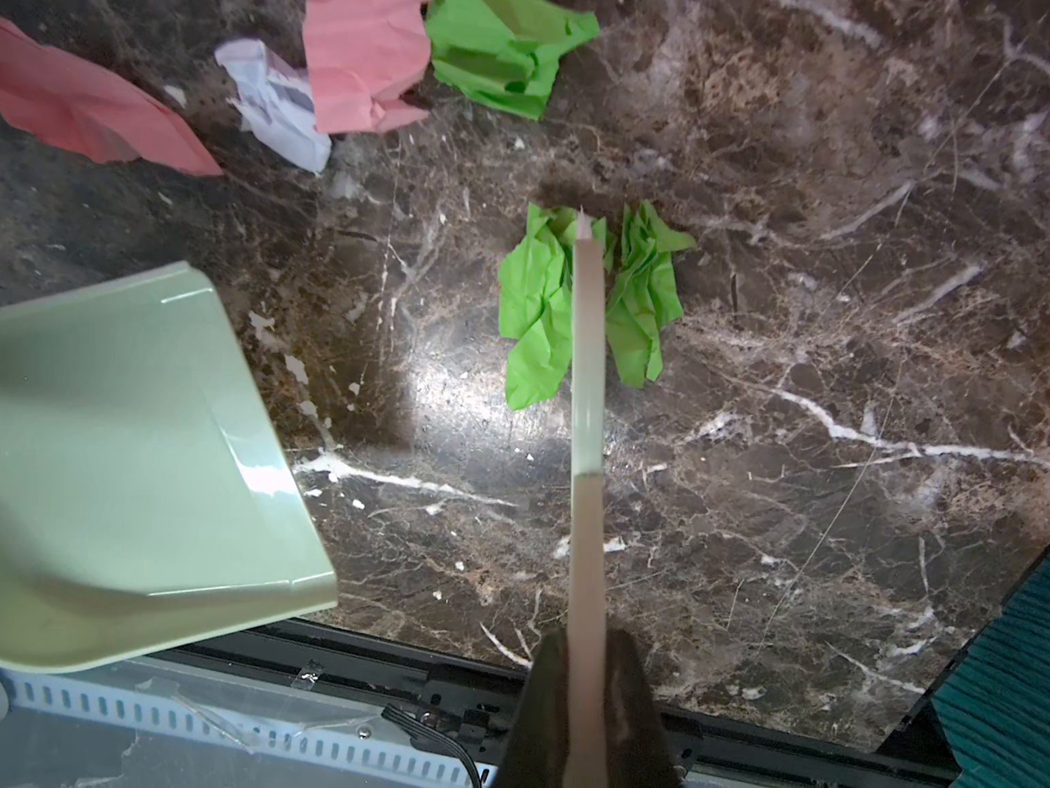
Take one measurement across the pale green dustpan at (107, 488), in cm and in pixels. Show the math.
Actual size: about 12.9 cm
Edges: (60, 295), (147, 651)
Size in the image = sqrt((147 - 60)^2 + (651 - 295)^2) = 366 px
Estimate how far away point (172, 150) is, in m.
0.18
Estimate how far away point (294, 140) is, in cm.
18.4
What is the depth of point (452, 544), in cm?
26.7
